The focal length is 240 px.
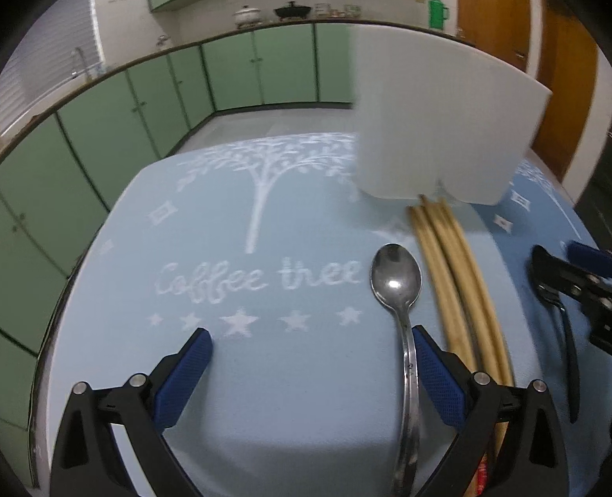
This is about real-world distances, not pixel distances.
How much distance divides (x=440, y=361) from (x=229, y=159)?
236mm

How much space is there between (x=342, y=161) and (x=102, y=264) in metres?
0.233

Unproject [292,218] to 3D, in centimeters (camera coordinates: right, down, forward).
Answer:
(-0.9, -2.1, 16.2)

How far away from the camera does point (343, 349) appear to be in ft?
0.347

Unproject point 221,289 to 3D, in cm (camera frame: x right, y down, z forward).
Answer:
(-4.9, 2.3, 13.1)

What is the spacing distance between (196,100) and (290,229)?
201.3cm

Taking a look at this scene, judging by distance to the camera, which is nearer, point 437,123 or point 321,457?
point 321,457

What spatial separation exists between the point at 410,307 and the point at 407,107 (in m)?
0.112

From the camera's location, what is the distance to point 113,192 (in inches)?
38.61

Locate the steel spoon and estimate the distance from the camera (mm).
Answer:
(397,277), 120 mm

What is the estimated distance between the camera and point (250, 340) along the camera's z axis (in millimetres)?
111

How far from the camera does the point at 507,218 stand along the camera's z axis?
15.3cm

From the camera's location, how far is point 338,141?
0.750 ft

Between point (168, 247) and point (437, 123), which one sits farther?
point (168, 247)

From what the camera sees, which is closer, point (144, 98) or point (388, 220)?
point (388, 220)

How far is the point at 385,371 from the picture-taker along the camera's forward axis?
0.097m

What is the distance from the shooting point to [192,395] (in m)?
0.093

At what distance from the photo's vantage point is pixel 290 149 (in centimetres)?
22.2
